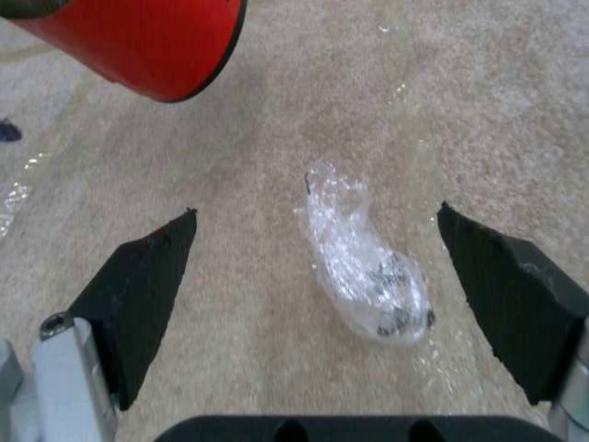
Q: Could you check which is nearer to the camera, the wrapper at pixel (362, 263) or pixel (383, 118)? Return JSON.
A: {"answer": "wrapper at pixel (362, 263)"}
